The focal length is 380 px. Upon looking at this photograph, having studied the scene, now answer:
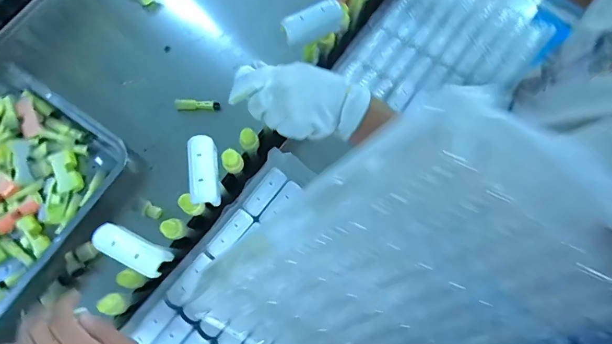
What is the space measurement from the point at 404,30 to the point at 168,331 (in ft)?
2.02

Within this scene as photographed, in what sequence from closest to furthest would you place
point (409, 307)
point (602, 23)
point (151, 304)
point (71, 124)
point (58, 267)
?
point (409, 307)
point (602, 23)
point (151, 304)
point (58, 267)
point (71, 124)

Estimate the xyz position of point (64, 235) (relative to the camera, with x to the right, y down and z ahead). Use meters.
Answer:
(-0.390, 0.102, 0.611)

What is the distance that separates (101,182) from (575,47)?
0.72 metres

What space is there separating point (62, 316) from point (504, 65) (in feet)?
2.40

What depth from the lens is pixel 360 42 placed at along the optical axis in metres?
0.70

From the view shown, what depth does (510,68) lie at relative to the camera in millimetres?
667

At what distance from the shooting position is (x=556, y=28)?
688mm

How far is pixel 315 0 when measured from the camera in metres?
0.85

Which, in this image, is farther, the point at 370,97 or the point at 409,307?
the point at 370,97

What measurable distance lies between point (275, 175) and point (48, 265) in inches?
15.50

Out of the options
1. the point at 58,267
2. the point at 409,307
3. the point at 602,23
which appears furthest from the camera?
the point at 58,267

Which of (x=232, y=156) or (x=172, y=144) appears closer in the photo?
(x=232, y=156)

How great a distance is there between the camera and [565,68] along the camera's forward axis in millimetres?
462

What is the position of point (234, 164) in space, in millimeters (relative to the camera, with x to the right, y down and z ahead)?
(-93, -10, 498)

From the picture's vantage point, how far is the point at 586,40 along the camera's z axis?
440mm

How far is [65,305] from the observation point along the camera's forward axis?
379mm

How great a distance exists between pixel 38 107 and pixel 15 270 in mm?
287

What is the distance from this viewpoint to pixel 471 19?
0.68 m

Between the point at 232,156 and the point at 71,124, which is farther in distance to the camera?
the point at 71,124

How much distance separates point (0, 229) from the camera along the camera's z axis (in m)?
0.62

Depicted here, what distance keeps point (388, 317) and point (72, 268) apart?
534 mm

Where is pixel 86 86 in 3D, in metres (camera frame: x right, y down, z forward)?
(-0.558, -0.218, 0.960)
